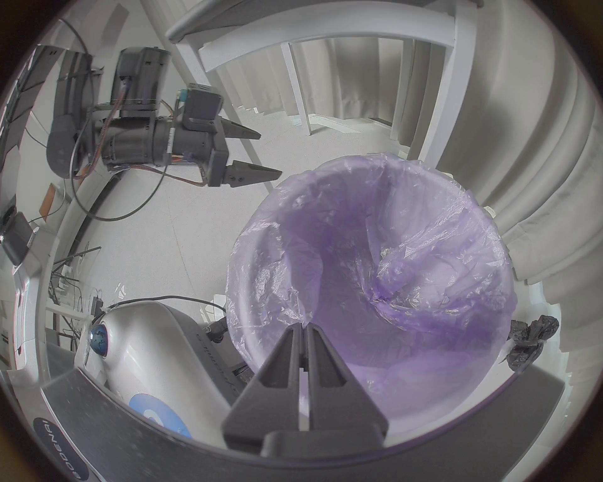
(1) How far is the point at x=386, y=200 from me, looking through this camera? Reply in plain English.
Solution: The range from the camera to the point at x=386, y=200 is 159 mm.
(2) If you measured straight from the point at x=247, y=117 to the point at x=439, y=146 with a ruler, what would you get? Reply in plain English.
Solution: The point at x=247, y=117 and the point at x=439, y=146 sit about 1063 mm from each other.
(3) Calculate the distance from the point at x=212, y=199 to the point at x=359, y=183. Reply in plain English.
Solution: Going straight from the point at x=212, y=199 to the point at x=359, y=183 covers 570 mm.
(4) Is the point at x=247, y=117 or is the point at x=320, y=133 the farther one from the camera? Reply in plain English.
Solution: Checking the point at x=247, y=117 against the point at x=320, y=133, the farther from the camera turns out to be the point at x=247, y=117.
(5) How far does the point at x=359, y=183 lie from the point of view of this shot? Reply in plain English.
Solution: Along the camera's viewing axis, the point at x=359, y=183 is 146 mm out.
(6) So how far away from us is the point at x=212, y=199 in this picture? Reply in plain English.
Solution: From where the picture was taken, the point at x=212, y=199 is about 551 mm away.
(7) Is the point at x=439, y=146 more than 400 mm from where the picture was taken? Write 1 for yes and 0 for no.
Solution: 0
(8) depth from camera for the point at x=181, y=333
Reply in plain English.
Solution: Looking through the camera, the point at x=181, y=333 is about 151 mm away.
